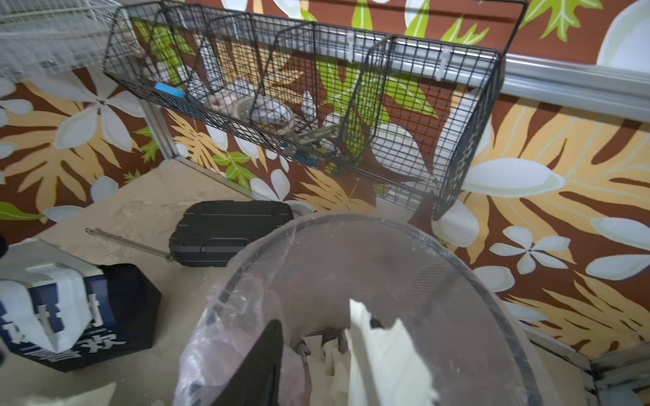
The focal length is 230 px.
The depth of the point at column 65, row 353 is 324 mm.
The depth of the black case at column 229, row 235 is 477 mm.
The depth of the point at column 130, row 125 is 689 mm.
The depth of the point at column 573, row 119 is 252 mm.
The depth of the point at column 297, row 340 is 355 mm.
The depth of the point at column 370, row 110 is 364 mm.
